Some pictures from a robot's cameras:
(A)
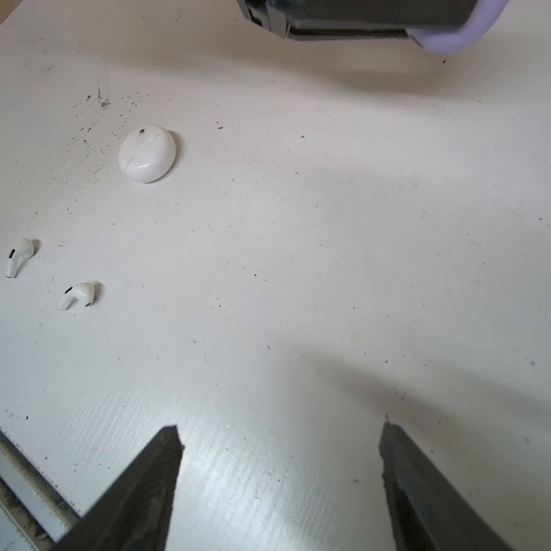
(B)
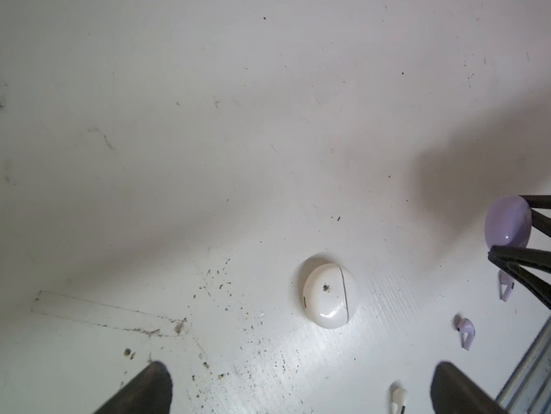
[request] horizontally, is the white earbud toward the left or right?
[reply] Right
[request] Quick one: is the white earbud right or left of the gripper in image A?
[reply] Left
